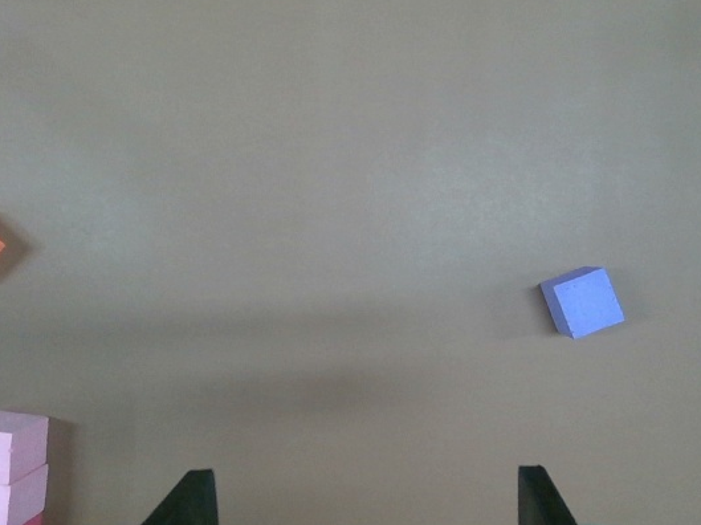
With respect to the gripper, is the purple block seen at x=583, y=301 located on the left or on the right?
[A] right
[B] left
[A] right
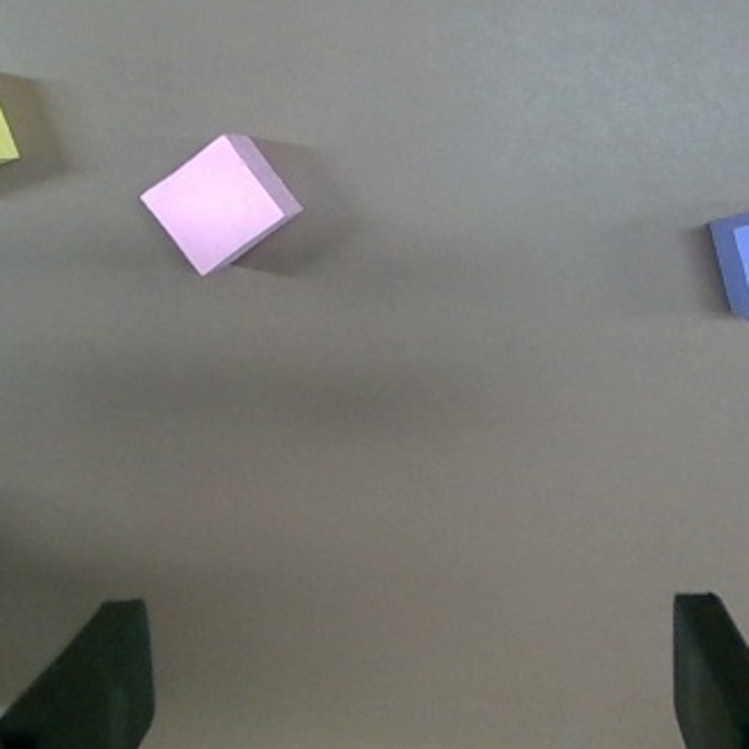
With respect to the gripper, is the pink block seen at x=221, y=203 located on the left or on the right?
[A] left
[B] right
[A] left
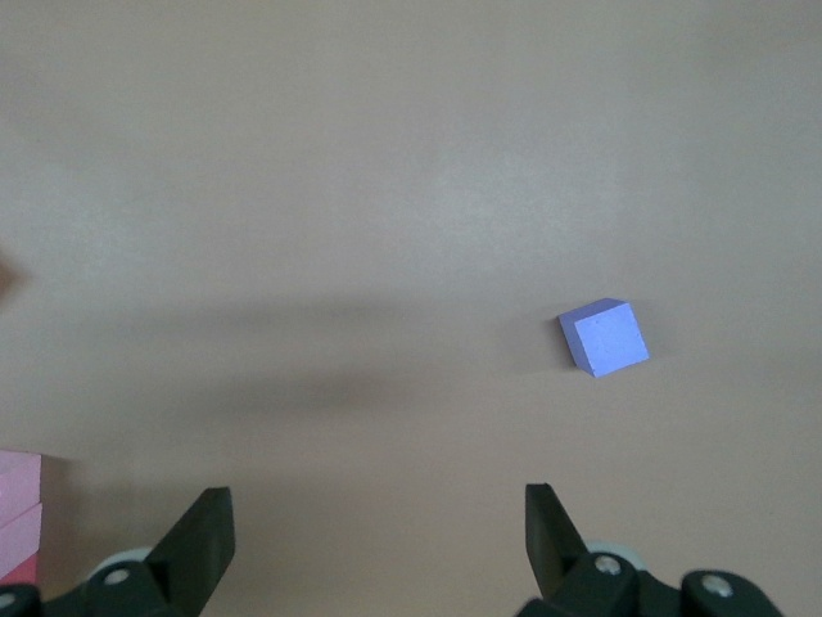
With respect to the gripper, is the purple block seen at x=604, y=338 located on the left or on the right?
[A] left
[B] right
[B] right
